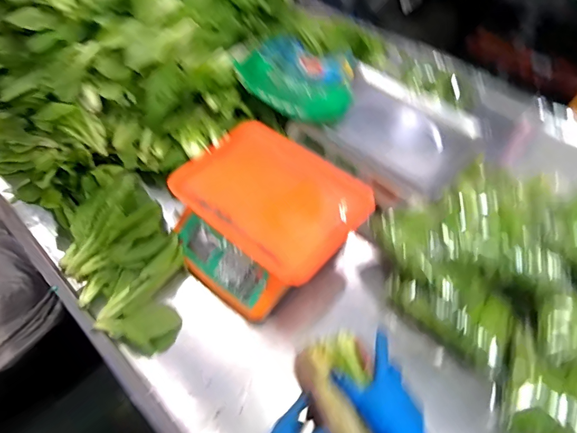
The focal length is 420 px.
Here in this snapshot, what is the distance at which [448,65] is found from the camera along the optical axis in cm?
108.9

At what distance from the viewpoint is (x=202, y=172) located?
2.468ft

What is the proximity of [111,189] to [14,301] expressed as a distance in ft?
1.625

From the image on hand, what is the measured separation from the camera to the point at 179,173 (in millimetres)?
747

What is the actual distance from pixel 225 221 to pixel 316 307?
0.804 feet

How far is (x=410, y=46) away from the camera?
1.215 m

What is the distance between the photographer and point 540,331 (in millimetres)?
648

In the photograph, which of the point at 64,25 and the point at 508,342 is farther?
the point at 64,25

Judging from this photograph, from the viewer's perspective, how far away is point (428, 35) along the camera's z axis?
2.452 metres

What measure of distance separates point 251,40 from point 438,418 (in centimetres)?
82.0

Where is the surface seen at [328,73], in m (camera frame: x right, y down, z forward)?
(0.090, -0.333, 0.974)

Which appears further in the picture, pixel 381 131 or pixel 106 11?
pixel 381 131

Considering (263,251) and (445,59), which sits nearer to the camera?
(263,251)

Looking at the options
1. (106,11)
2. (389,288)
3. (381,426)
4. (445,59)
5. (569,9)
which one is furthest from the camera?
(569,9)

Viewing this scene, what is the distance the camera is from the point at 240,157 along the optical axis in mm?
764

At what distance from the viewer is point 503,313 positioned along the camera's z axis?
0.707 metres

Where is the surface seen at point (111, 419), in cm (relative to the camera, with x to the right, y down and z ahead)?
(-60.8, 69.7, 139.4)

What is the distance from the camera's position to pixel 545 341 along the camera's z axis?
0.639 meters

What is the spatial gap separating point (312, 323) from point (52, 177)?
0.570 metres

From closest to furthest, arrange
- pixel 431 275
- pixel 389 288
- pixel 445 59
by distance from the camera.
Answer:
pixel 431 275 → pixel 389 288 → pixel 445 59

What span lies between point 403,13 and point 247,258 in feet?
7.402

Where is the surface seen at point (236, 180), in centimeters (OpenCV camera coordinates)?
(-9.5, -6.4, 74.5)

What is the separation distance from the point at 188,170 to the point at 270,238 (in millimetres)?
198
